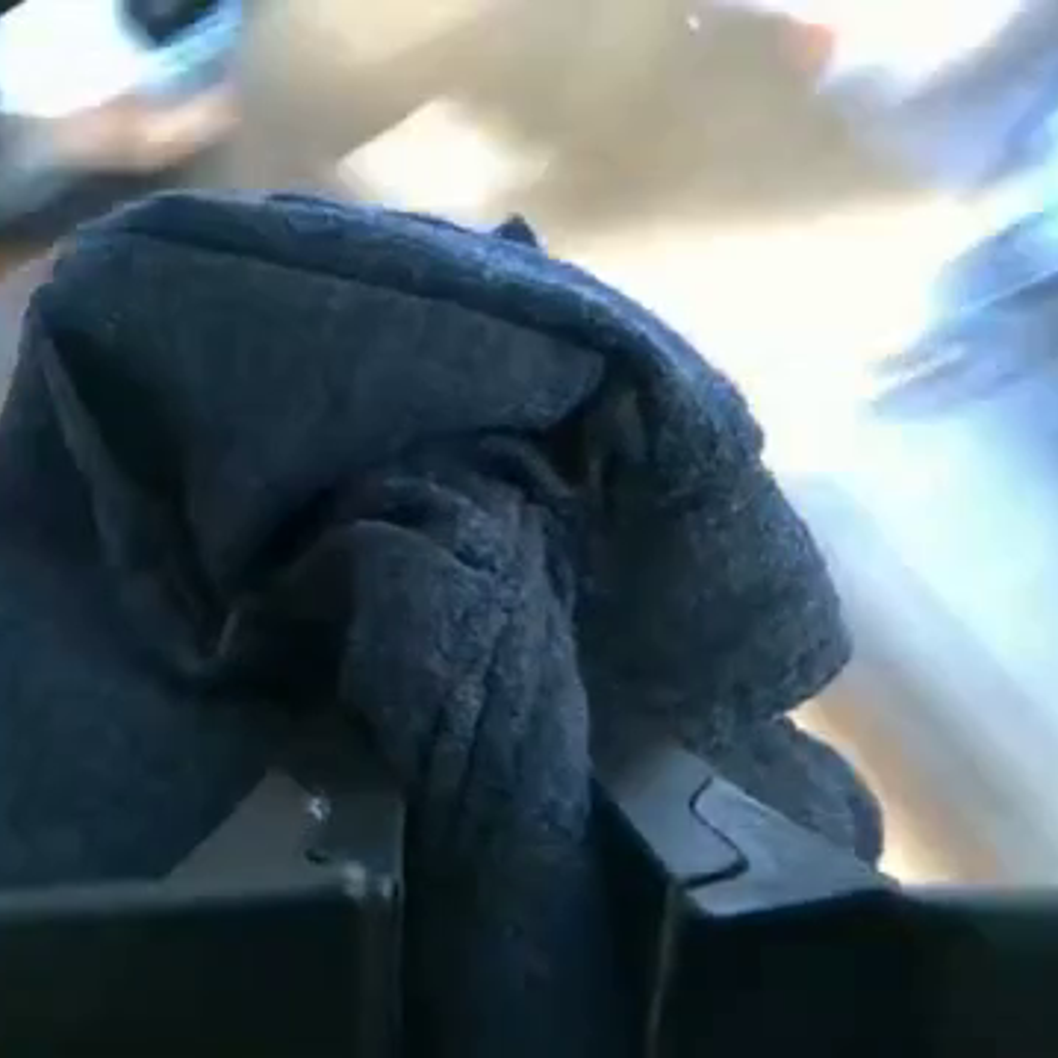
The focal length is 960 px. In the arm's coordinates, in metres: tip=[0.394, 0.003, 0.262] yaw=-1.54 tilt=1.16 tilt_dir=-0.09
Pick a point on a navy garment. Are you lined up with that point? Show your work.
Navy garment: pixel (458, 694)
Going straight down, the gripper lands at: (494, 693)
Error right in the image ≈ -0.012 m
Error up in the image ≈ -0.017 m
Image right, in the arm's axes = (cos(yaw), sin(yaw)) = (cos(-1.54), sin(-1.54)) = (0.031, -1.000)
Image up, in the arm's axes = (-sin(yaw), cos(yaw)) = (1.000, 0.031)
Move = error right × image right + error up × image up = -0.012 × (0.031, -1.000) + (-0.017) × (1.000, 0.031) = (-0.017, 0.011) m
New position = tip + move = (0.394, 0.003) + (-0.017, 0.011) = (0.377, 0.014) m
Length of the move = √((-0.017)² + 0.011²) = 0.02025 m
Lined up (within 0.02 m)? 0.02025 ≥ 0.02, so no
